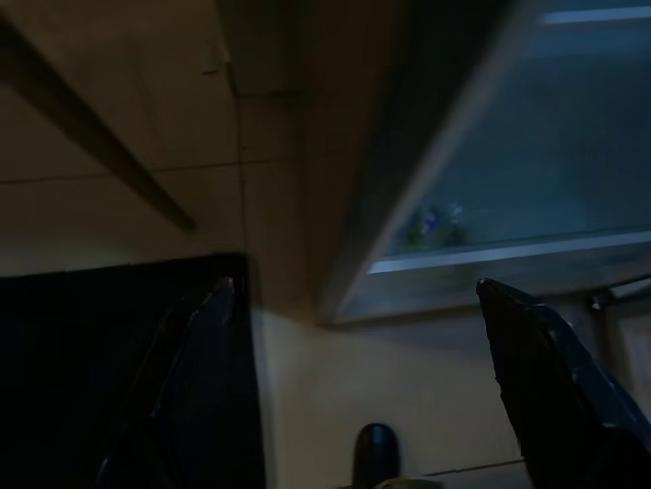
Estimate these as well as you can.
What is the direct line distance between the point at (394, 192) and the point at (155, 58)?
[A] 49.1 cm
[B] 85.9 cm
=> B
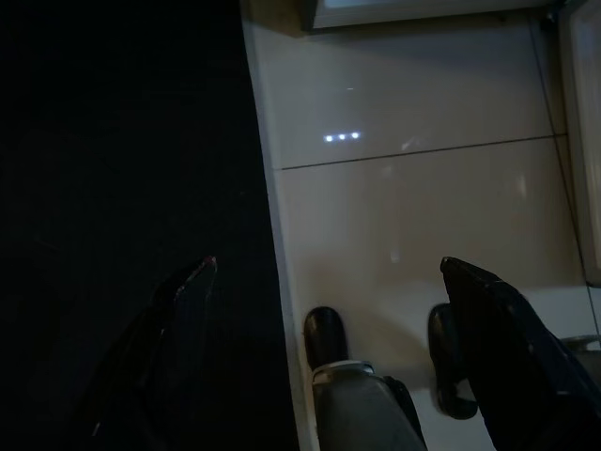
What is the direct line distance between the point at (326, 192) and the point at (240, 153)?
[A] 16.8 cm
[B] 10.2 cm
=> A
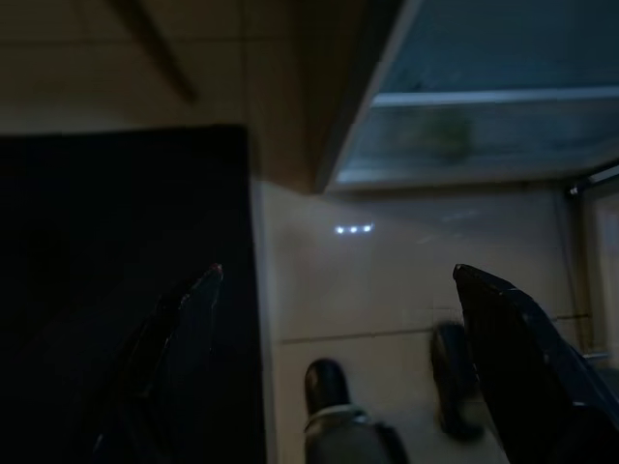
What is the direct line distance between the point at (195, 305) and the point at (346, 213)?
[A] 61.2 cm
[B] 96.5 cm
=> A
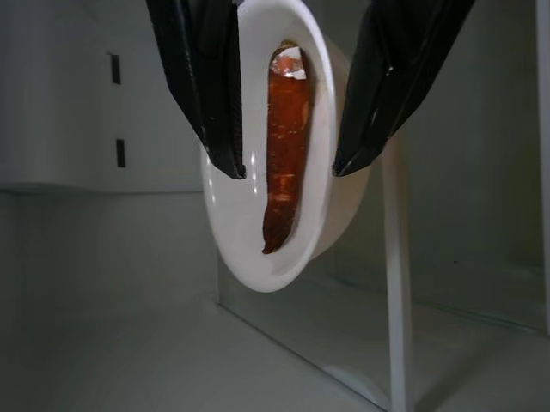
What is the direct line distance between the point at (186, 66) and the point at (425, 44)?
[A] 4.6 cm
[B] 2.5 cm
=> A
